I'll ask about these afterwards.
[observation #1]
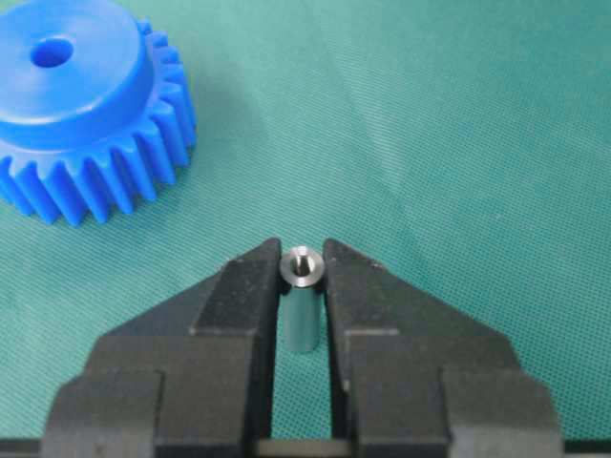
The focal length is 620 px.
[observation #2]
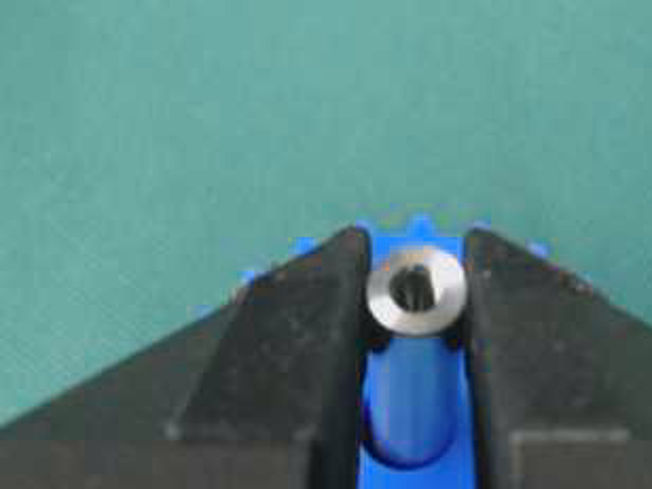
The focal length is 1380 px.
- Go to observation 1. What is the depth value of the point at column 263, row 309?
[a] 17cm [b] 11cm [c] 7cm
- [b]
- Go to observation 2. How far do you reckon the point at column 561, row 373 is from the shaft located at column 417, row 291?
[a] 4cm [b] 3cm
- [a]
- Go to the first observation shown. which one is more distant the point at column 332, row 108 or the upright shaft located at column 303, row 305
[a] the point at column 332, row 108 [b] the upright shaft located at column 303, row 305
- [a]
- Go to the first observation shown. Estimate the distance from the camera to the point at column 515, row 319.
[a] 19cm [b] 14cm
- [a]
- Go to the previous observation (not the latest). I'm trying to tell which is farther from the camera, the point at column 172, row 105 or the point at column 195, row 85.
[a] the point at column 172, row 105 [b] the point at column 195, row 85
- [b]
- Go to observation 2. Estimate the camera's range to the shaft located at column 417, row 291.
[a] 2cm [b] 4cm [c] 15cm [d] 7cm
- [c]
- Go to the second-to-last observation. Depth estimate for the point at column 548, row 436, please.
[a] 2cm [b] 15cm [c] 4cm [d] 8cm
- [d]
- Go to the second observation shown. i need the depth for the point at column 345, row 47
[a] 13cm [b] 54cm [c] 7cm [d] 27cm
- [d]
